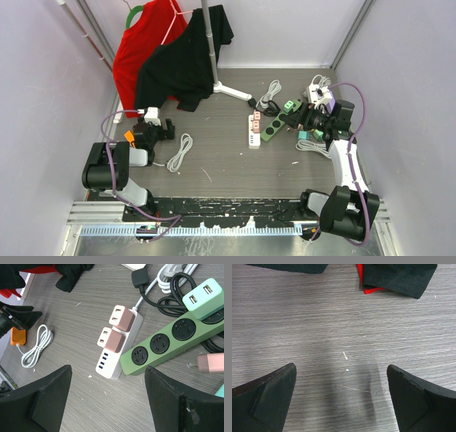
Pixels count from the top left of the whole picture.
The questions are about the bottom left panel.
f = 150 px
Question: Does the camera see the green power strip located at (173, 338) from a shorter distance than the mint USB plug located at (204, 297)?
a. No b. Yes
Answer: a.

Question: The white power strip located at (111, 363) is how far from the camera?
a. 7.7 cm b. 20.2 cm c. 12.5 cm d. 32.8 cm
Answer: d.

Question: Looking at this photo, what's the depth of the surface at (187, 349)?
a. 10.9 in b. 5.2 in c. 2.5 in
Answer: a.

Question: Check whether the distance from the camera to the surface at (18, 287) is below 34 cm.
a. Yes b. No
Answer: b.

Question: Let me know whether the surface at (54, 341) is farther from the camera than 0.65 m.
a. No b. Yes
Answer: a.

